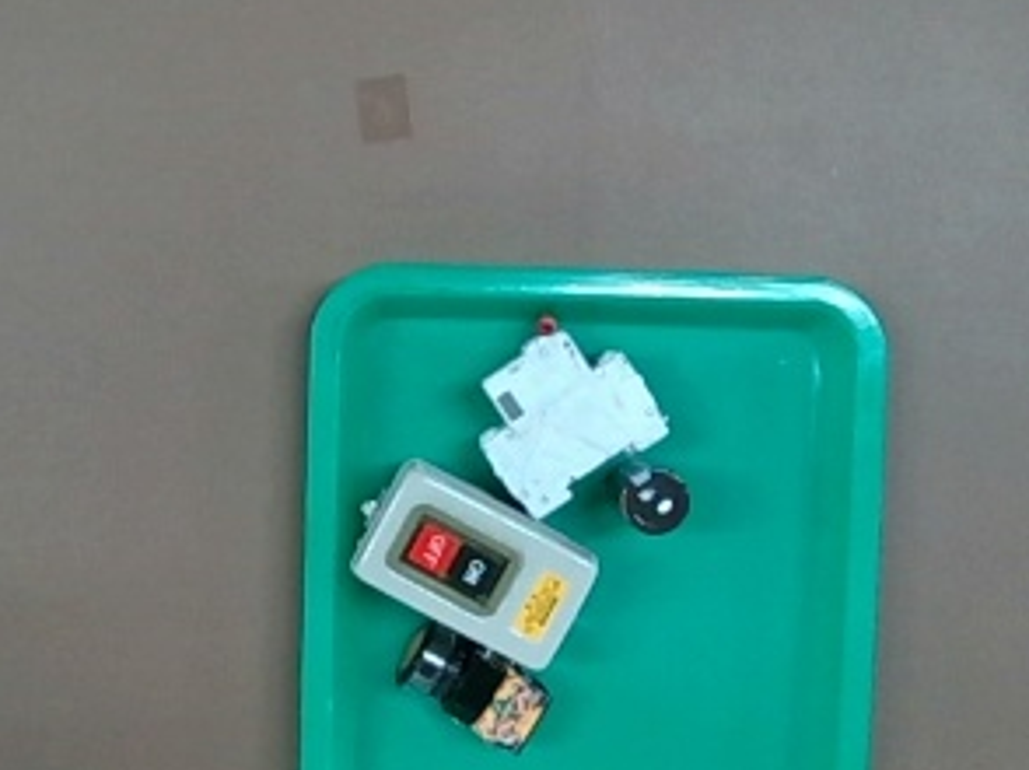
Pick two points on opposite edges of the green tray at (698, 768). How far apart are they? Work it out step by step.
Actual size ≈ 26.2 cm
Edge pixels: (305, 617), (872, 634)
Size in the image = √((872 − 305)² + (634 − 617)²) = 567 px
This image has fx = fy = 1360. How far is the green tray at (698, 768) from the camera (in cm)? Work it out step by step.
Depth = focal length × actual size / size in the image = 1360 × 26.2 / 567 = 62.8 cm
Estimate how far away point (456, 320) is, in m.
0.633
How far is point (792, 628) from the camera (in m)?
0.647
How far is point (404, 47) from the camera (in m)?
0.628
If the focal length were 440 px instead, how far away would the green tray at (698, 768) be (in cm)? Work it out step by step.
Depth = focal length × actual size / size in the image = 440 × 26.2 / 567 = 20.3 cm
